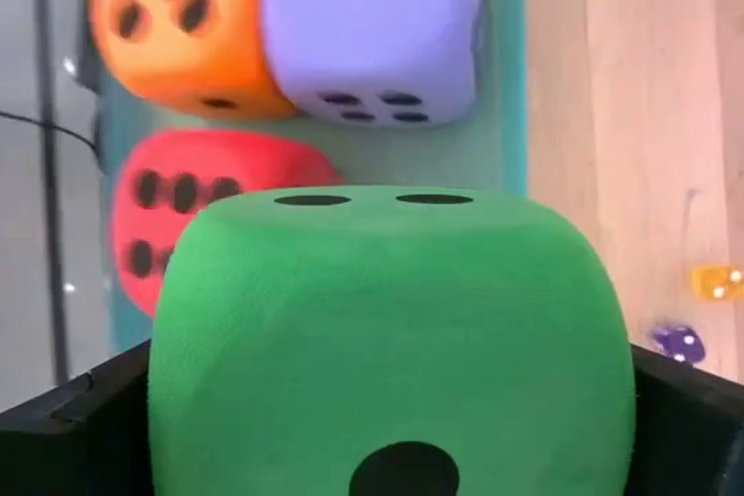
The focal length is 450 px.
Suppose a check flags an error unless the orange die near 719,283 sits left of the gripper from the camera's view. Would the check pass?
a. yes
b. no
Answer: b
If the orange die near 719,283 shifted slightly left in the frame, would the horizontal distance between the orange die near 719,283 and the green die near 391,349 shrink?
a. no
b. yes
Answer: b
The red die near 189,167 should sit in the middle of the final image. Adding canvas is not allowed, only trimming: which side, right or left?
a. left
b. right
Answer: b
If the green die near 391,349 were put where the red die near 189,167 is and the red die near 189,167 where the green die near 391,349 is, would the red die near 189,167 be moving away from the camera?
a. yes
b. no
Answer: b
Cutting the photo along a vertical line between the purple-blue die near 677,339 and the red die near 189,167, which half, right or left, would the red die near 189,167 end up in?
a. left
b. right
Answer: a
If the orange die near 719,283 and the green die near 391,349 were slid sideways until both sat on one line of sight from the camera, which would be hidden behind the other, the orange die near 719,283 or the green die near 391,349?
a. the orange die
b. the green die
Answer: a
